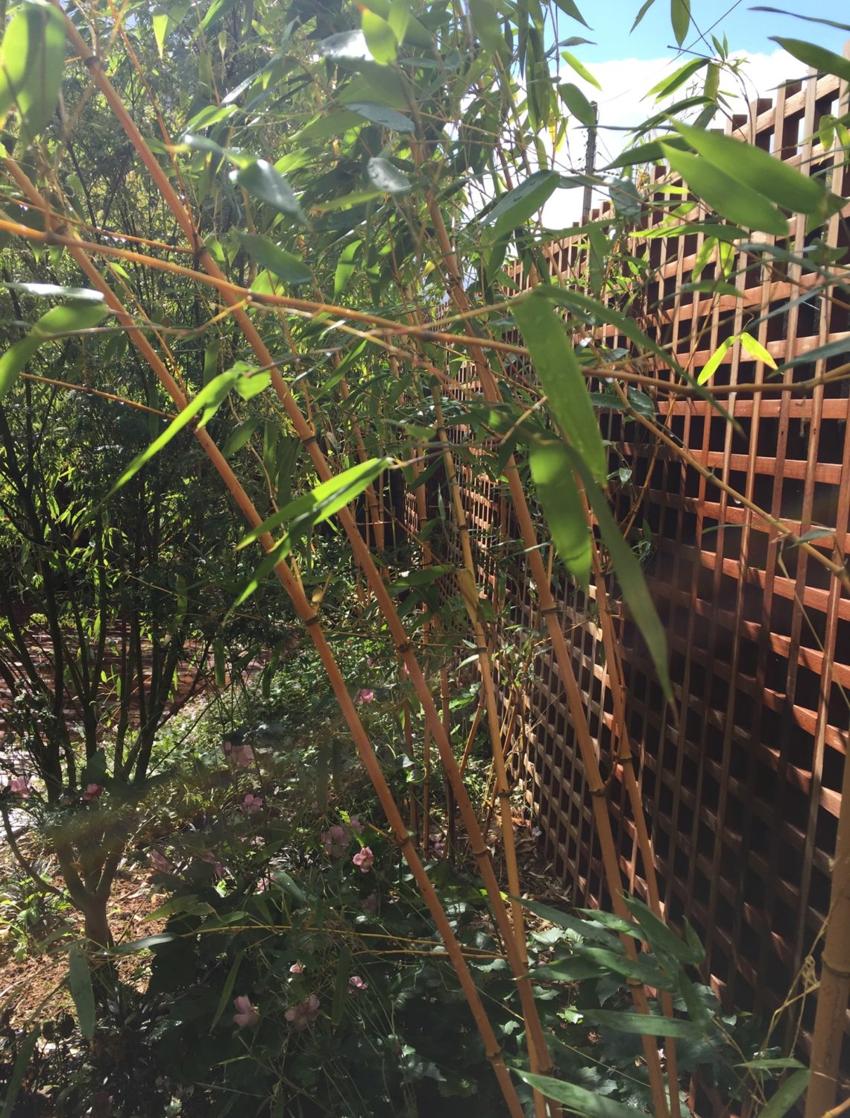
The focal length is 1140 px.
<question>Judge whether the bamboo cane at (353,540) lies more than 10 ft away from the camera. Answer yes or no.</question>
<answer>no</answer>
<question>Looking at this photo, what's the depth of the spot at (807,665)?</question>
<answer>6.5 ft</answer>
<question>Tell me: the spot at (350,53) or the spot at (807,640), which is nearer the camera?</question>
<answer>the spot at (350,53)</answer>
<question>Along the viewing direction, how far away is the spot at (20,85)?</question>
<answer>3.5 ft</answer>
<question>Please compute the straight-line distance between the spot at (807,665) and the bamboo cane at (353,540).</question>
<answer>2.8 ft</answer>
